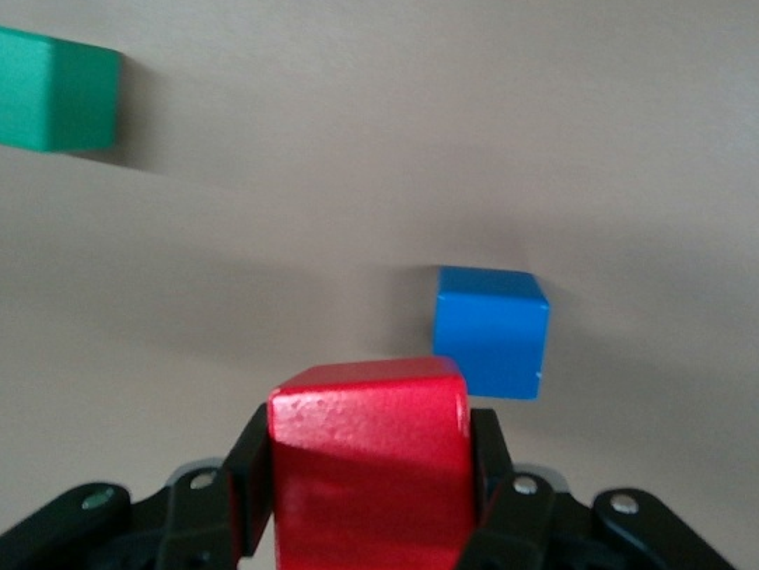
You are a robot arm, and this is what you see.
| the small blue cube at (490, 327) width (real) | 4.9 cm. |
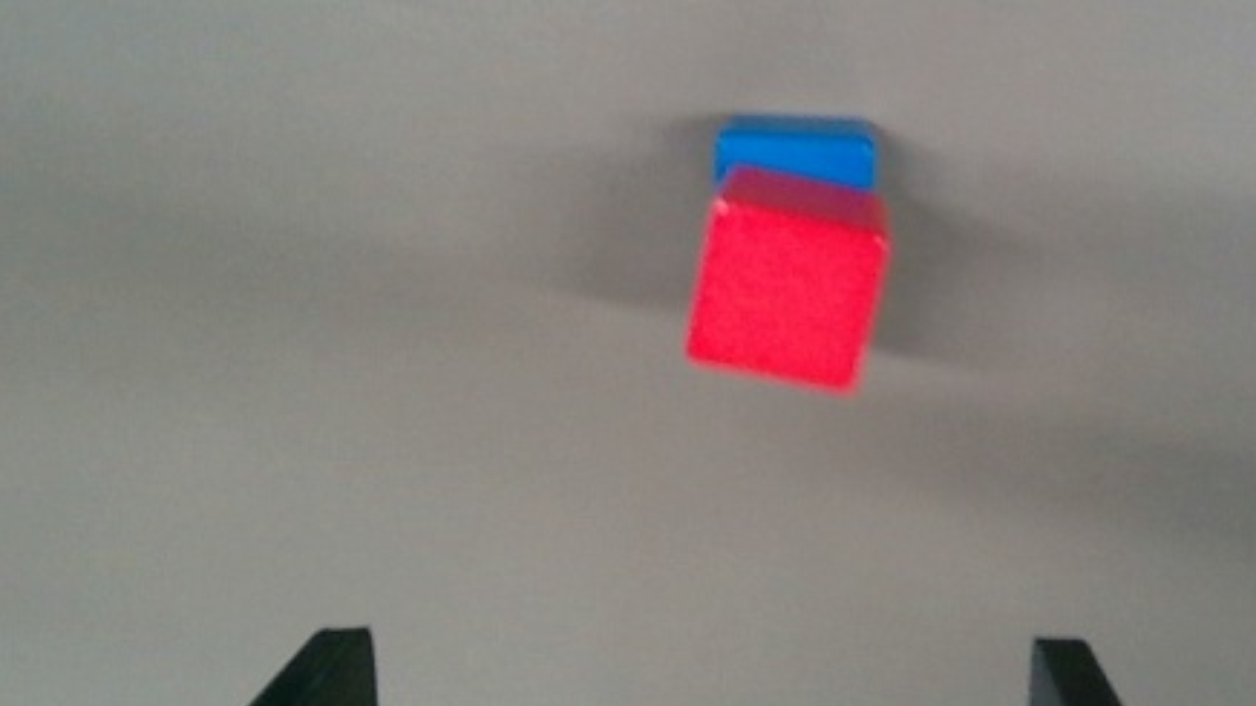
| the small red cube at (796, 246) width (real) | 5.0 cm. |
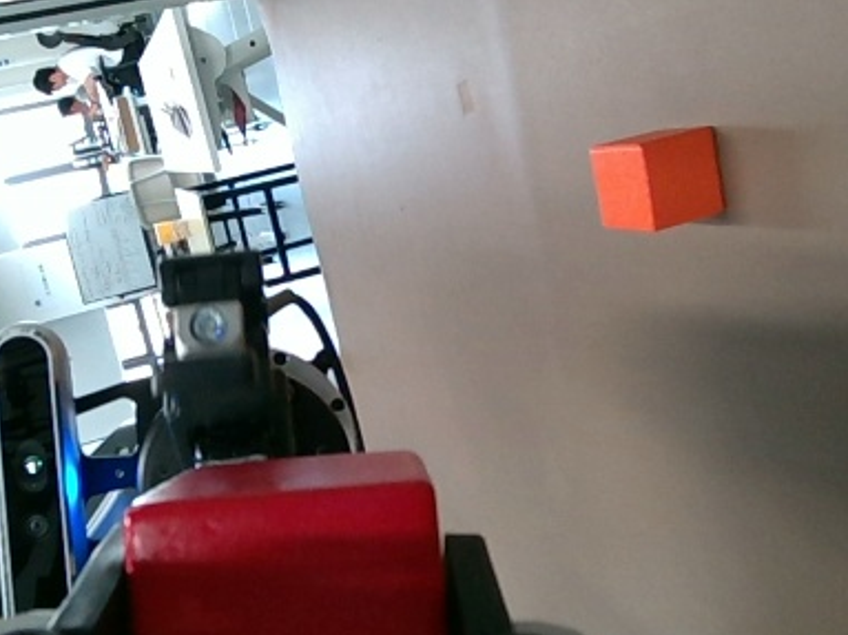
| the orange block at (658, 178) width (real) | 6.5 cm. |
